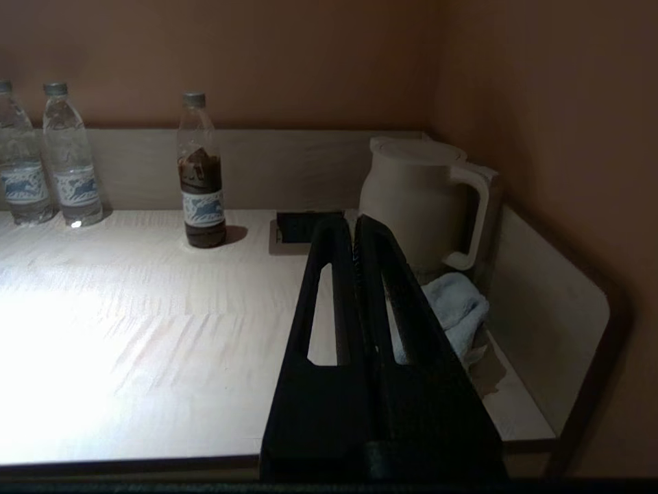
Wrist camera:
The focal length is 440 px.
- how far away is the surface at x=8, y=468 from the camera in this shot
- 35.9 cm
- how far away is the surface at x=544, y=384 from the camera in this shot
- 43.3 cm
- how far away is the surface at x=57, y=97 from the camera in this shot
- 67.0 cm
